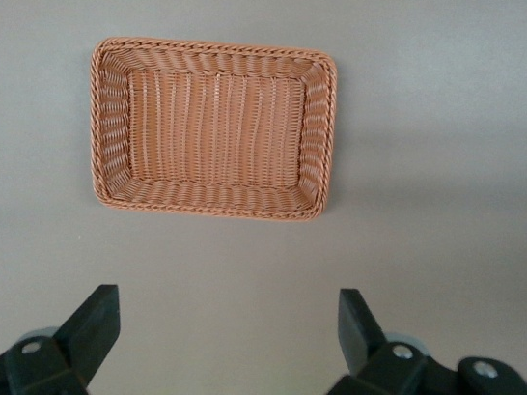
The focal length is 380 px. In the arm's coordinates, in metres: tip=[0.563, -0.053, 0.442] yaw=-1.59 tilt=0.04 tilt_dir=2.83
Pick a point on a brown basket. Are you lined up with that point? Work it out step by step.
Brown basket: pixel (208, 128)
Where the gripper would land: (249, 172)
Offset right in the picture ≈ -0.064 m
Offset up in the picture ≈ 0.070 m
Picture right, in the arm's axes = (cos(yaw), sin(yaw)) = (cos(-1.59), sin(-1.59)) = (-0.019, -1.000)
Picture up, in the arm's axes = (-sin(yaw), cos(yaw)) = (1.000, -0.019)
Move = offset right * picture right + offset up * picture up = -0.064 * (-0.019, -1.000) + 0.070 * (1.000, -0.019) = (0.071, 0.063) m
Target = tip + move = (0.563, -0.053) + (0.071, 0.063) = (0.634, 0.010) m
Distance to move = sqrt(0.071^2 + 0.063^2) = 0.095 m
Lined up (within 0.02 m)? 0.095 >= 0.02, so no
